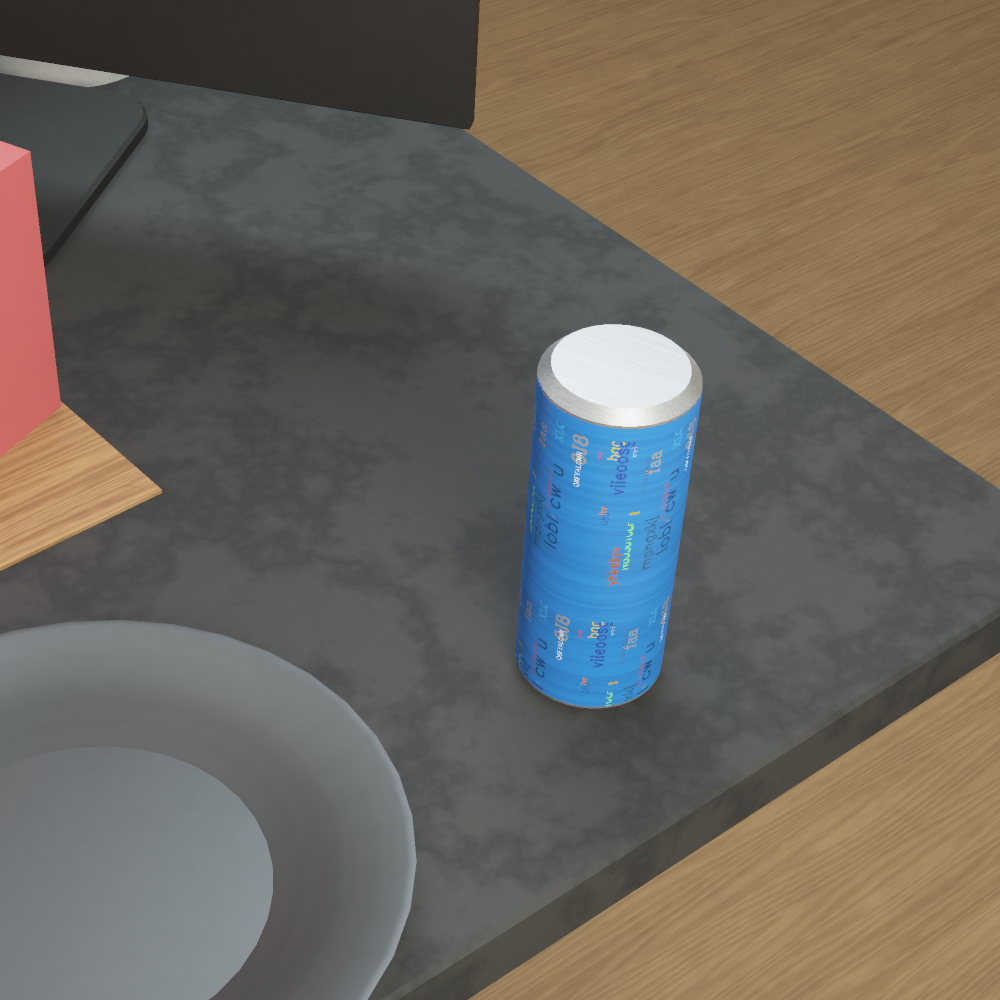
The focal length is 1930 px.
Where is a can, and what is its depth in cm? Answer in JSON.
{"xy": [605, 512], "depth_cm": 62.0}
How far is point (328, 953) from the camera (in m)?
0.582
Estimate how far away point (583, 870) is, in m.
0.628
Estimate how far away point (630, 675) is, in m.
0.672
